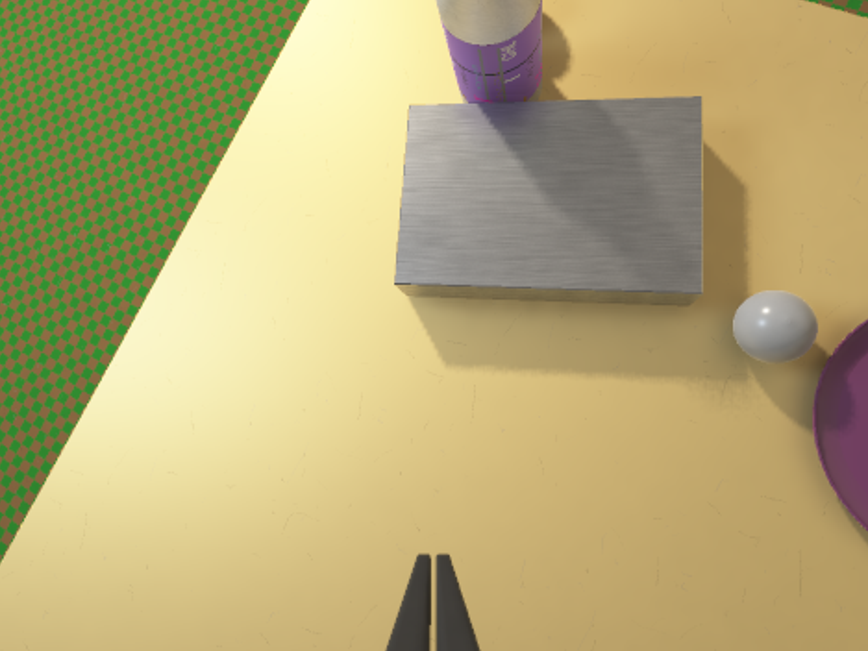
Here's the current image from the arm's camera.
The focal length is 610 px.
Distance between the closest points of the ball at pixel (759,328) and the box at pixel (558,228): 21 mm
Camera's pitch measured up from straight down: 14 deg
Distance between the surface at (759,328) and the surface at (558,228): 114 mm
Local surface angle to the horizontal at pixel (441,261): 0 deg
